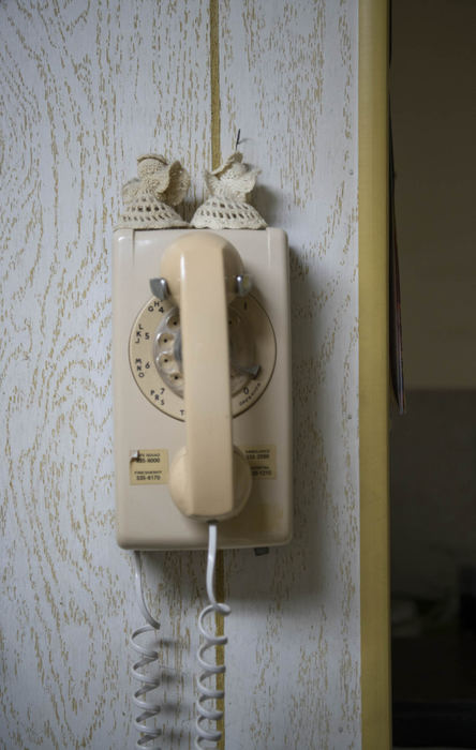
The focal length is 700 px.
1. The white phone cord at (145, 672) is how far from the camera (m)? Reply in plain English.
Seen from the camera, the white phone cord at (145, 672) lies at a depth of 0.553 m.
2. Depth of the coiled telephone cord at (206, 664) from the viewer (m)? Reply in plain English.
The z-distance from the camera to the coiled telephone cord at (206, 664) is 0.500 m.
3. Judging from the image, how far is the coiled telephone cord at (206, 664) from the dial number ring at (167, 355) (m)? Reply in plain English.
The direct distance between the coiled telephone cord at (206, 664) and the dial number ring at (167, 355) works out to 0.223 m.
